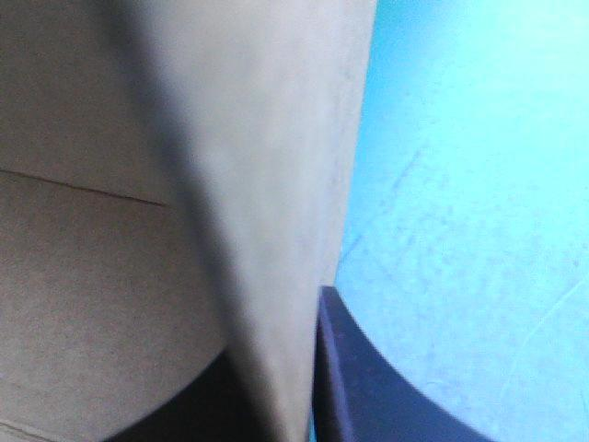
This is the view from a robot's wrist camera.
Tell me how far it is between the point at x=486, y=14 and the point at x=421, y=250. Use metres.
Roughly 0.157 m
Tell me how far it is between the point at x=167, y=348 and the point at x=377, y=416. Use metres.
Roughly 0.128 m
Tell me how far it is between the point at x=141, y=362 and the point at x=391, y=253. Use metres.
Roughly 0.109 m
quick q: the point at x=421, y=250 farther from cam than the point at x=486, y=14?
Nope
